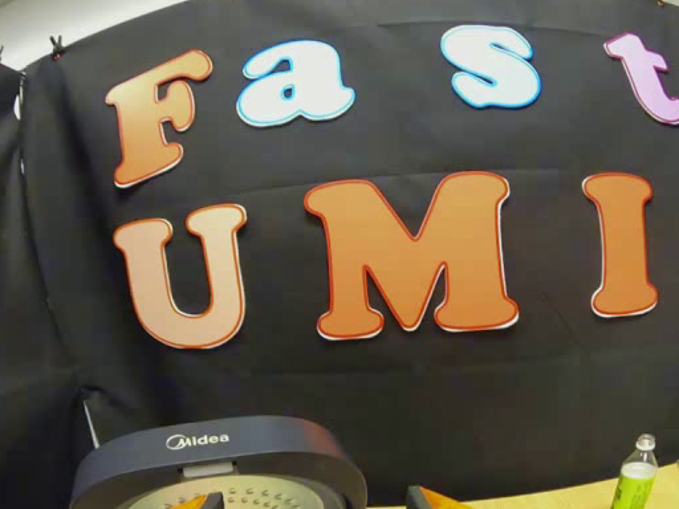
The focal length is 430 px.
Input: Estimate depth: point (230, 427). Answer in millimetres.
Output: approximately 228 millimetres
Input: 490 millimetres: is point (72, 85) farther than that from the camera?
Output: yes
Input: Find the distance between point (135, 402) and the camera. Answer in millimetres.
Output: approximately 917 millimetres
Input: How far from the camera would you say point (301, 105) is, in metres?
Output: approximately 0.843 metres
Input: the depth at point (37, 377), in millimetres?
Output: approximately 755 millimetres
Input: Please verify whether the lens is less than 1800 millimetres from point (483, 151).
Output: yes
